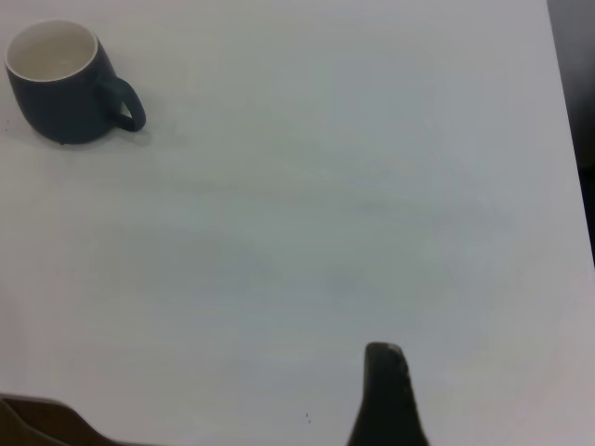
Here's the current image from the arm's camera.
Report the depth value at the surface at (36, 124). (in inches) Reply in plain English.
Seen from the camera, the surface at (36, 124) lies at a depth of 21.3 in.
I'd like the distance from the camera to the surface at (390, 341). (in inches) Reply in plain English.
The surface at (390, 341) is at a depth of 18.9 in.
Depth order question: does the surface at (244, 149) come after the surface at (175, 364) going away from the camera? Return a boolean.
true
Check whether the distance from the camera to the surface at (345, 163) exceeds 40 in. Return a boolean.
false
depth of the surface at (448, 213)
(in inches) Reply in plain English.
The image puts the surface at (448, 213) at a depth of 21.4 in.
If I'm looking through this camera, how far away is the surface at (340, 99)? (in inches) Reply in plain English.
The distance between the lens and the surface at (340, 99) is 23.9 in.
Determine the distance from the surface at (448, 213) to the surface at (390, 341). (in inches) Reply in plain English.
Between the surface at (448, 213) and the surface at (390, 341), the distance is 5.7 in.
